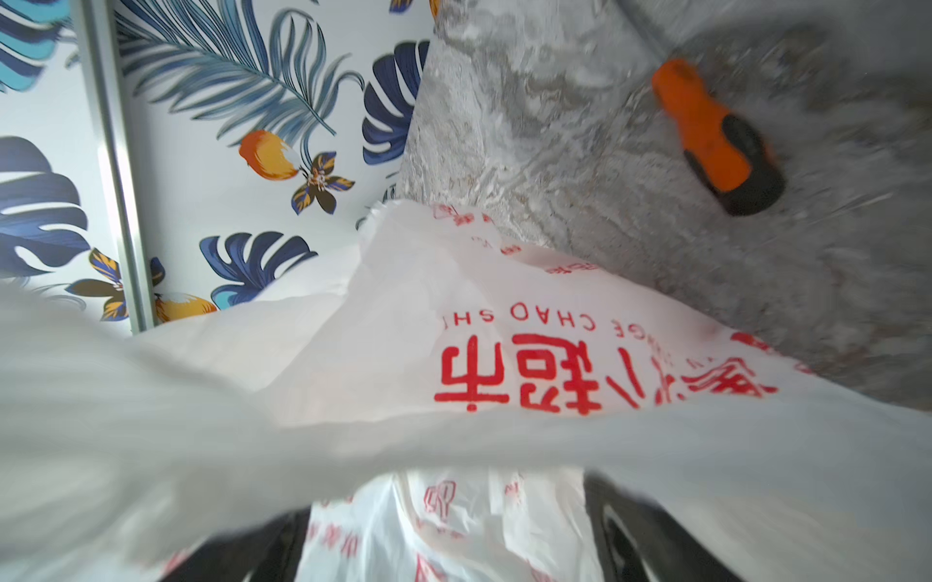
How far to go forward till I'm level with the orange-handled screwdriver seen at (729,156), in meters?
Roughly 0.134 meters
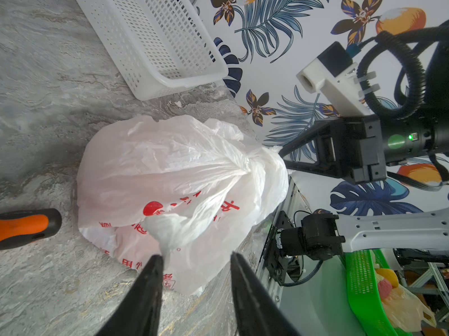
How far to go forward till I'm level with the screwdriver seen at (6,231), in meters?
Roughly 0.065 meters
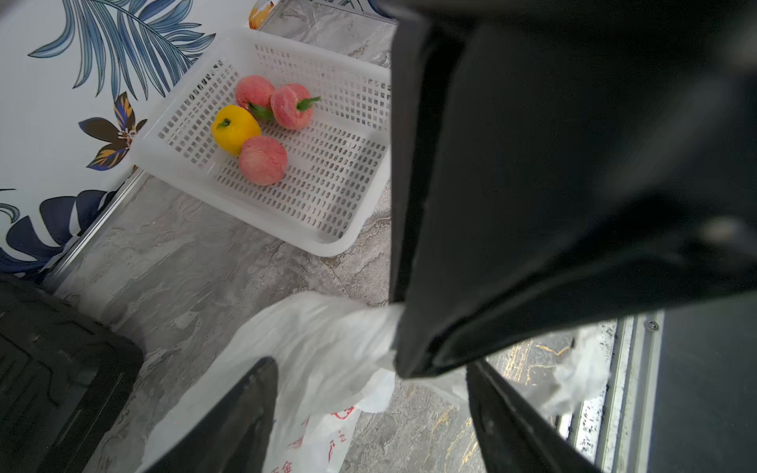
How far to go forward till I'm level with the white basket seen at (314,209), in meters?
Roughly 0.331 meters
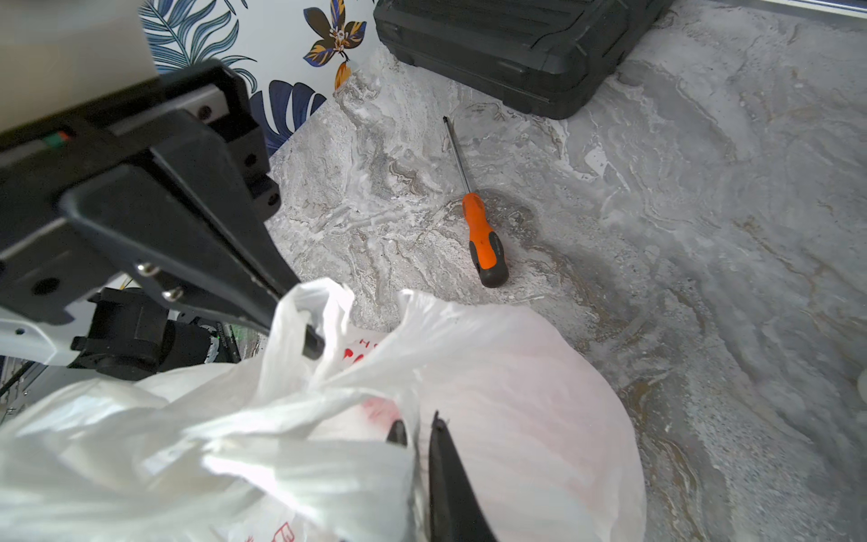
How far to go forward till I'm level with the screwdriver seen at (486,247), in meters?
Roughly 0.220 meters
